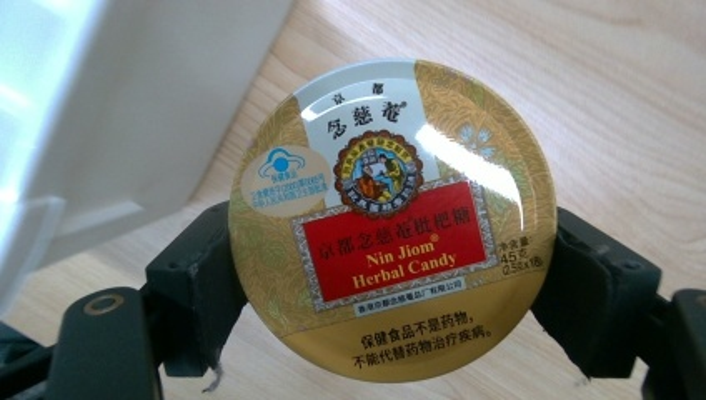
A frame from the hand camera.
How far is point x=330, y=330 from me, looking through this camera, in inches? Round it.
3 inches
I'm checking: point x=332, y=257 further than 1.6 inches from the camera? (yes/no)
yes
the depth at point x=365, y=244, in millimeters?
71 millimeters
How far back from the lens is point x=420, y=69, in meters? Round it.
0.07 meters
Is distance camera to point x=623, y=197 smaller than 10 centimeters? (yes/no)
no
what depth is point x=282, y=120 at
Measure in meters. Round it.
0.07 meters
